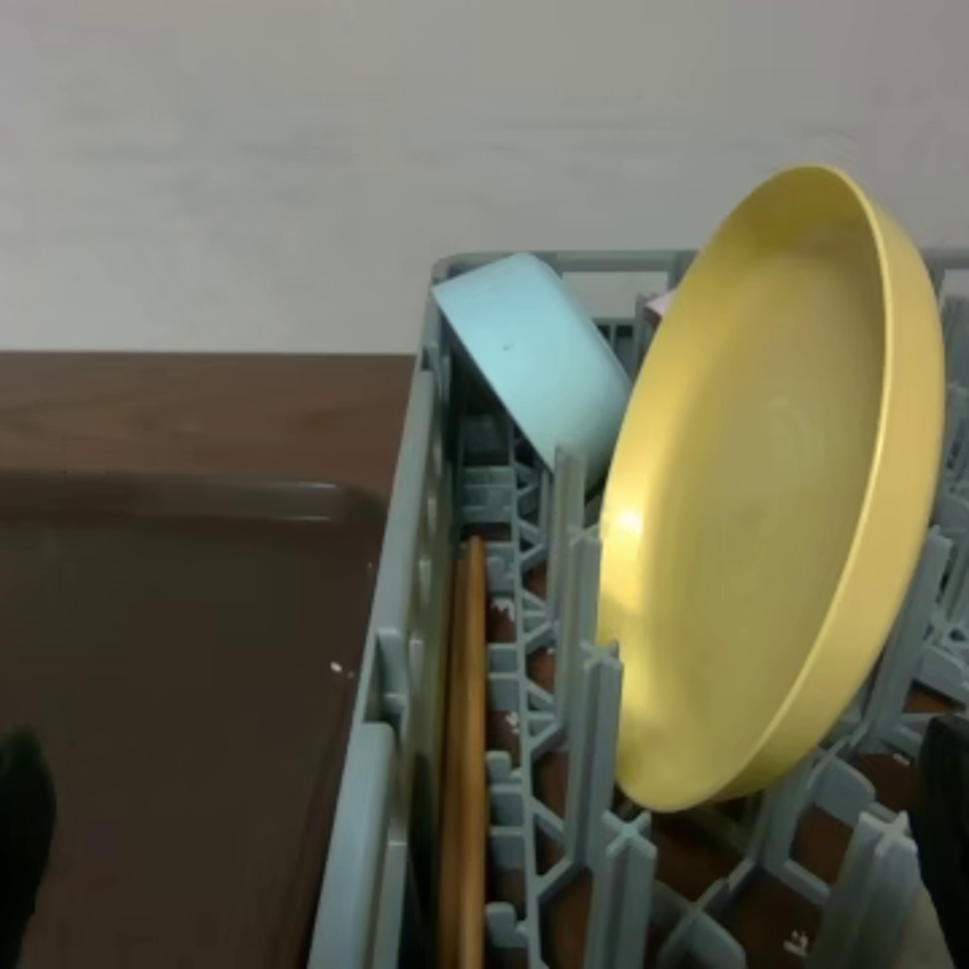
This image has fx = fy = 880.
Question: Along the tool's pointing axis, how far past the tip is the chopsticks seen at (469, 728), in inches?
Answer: Depth-wise, along the approach, the chopsticks seen at (469, 728) lies in front of the fingers by 6.3 inches.

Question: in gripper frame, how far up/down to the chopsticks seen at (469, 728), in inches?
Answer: The gripper's vertical error to the chopsticks seen at (469, 728), expressed in its own frame, is 5.0 inches down.

